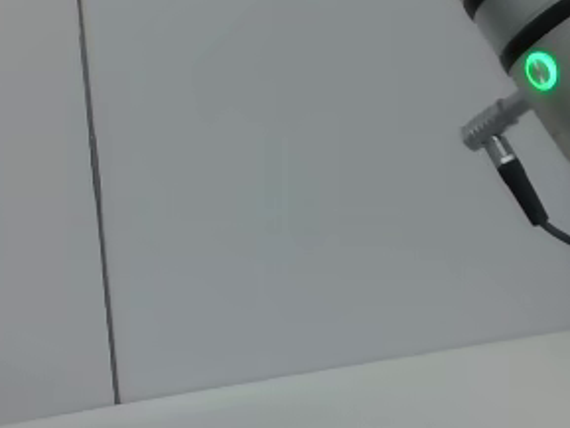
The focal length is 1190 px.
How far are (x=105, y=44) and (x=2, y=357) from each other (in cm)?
24.0

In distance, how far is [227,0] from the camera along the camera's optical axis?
0.871m

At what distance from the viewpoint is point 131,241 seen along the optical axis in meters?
0.887

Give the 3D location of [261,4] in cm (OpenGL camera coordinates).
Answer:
(-1.8, 15.5, -88.0)

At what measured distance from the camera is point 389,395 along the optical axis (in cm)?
89.4

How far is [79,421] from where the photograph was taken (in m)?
0.881

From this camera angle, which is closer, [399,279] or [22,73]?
[22,73]

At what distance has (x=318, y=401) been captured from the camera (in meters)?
0.889

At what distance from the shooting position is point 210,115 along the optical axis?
0.885 metres

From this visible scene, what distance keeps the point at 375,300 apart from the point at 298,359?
0.255ft

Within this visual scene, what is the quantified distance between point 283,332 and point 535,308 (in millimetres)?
223

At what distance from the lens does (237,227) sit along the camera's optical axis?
91.0cm

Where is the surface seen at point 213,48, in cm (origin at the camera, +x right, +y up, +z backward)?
(-5.2, 12.2, -87.5)

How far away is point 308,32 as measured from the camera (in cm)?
89.6

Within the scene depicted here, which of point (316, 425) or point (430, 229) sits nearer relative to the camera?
point (316, 425)

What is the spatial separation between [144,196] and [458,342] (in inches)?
11.58

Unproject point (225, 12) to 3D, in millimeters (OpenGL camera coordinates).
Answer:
(-44, 148, -873)

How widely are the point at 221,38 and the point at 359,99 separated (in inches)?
4.77

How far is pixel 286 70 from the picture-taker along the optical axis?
897 millimetres

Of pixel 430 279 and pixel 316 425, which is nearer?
pixel 316 425

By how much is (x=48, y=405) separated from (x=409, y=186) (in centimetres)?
32.4
